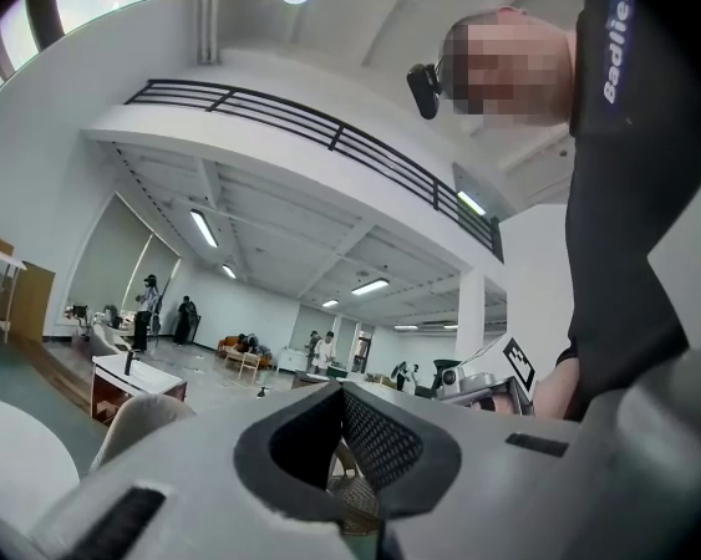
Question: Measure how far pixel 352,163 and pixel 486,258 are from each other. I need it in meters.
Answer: 2.19 metres.

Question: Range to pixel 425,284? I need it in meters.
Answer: 3.60 metres.

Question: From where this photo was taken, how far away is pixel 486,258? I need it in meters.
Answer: 2.39 metres.

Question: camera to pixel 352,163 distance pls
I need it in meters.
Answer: 1.74 metres.

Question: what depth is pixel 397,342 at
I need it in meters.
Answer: 5.05 metres.

